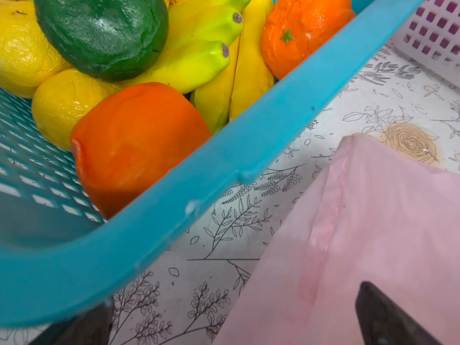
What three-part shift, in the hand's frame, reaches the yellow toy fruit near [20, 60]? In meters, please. 0.127m left, then 0.068m up, then 0.095m forward.
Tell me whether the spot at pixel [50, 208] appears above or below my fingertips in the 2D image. Above.
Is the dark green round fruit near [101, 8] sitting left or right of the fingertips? Left.
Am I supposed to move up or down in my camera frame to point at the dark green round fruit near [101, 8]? Up.
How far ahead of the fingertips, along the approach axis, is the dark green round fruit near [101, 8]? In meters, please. 0.083m.
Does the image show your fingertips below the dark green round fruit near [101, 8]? Yes.
